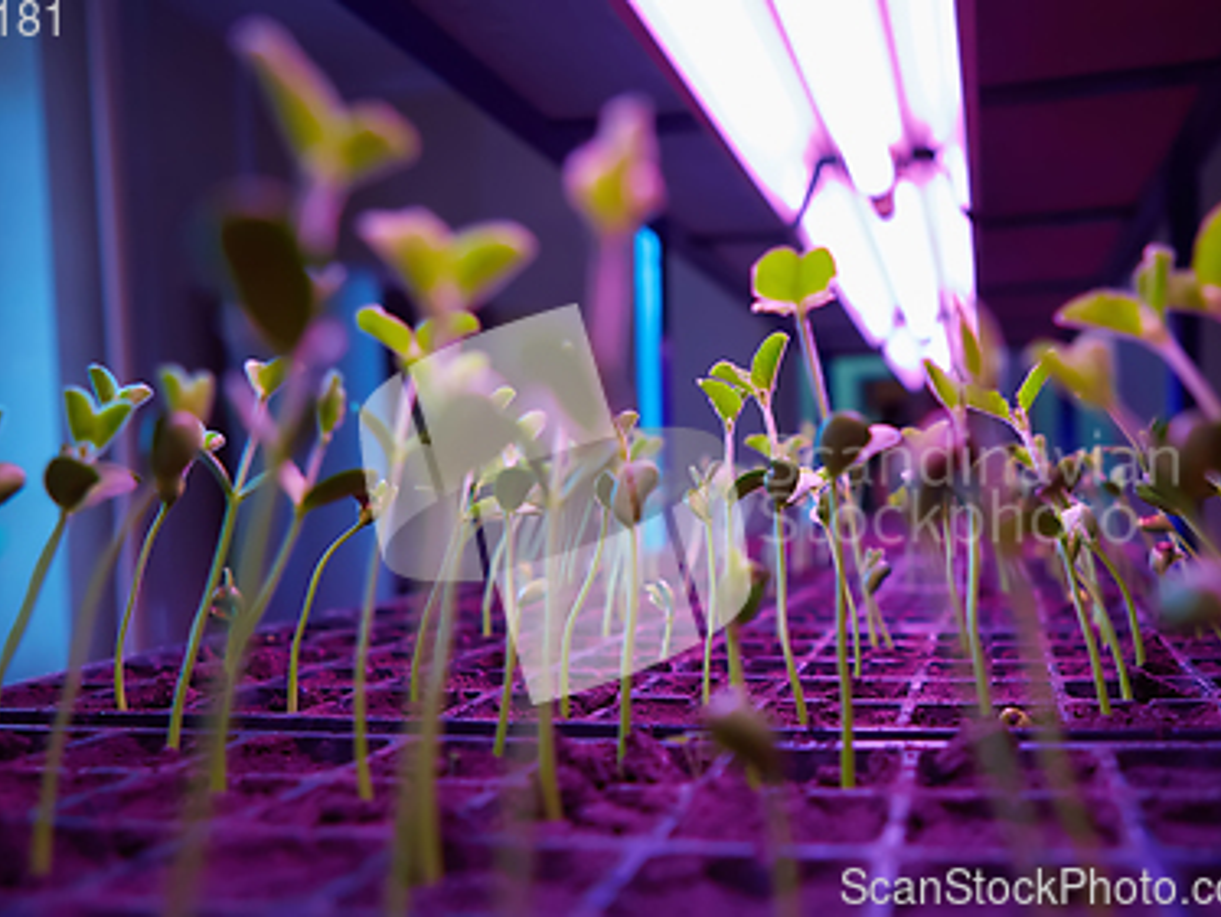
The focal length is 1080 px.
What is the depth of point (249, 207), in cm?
13.5
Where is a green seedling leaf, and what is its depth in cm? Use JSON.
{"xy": [269, 275], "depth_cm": 13.8}
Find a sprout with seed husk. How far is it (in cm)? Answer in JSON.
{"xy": [70, 497], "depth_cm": 19.1}
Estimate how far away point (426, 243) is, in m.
0.142
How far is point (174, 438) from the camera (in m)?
0.199
